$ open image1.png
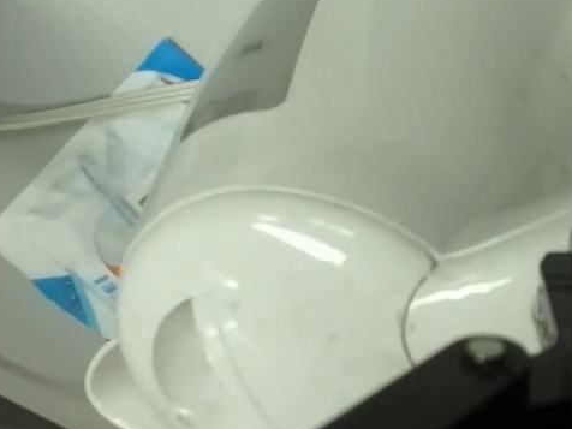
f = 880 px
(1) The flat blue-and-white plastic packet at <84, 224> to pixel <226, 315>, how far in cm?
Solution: 34.5 centimetres
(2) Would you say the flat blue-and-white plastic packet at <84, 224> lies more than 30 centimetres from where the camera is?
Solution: yes
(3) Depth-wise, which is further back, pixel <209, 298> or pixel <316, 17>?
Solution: pixel <316, 17>
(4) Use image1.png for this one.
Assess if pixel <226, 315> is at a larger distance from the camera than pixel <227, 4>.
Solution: no
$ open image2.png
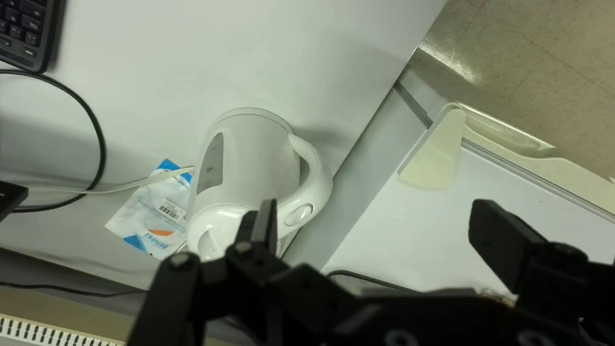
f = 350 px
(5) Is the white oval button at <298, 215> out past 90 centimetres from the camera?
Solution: no
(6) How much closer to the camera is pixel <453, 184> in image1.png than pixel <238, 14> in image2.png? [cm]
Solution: 27.3 centimetres
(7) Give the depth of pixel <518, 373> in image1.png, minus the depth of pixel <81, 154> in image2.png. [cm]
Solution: -48.1 centimetres
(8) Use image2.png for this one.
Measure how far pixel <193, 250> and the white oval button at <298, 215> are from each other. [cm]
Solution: 12.8 centimetres
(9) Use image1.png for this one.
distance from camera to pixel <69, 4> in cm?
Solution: 48.4 centimetres
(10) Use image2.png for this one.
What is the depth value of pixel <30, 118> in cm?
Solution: 56.3 centimetres
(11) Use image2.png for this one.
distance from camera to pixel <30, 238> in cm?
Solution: 66.9 centimetres
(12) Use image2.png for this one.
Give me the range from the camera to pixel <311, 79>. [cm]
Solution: 53.9 centimetres
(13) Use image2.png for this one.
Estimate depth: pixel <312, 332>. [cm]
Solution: 8.4 centimetres
